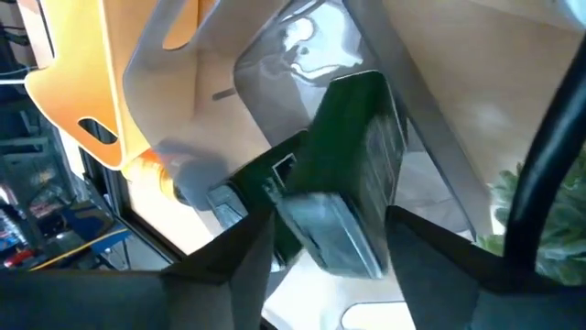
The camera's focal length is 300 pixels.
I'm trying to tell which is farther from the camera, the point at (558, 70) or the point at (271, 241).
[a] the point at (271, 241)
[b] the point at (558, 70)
[b]
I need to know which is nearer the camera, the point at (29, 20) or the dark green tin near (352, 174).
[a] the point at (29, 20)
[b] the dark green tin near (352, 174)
[b]
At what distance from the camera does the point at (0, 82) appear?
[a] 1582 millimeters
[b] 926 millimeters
[a]
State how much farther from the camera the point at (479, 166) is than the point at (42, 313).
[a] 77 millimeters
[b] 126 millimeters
[b]
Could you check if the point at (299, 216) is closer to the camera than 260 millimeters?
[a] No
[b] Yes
[b]
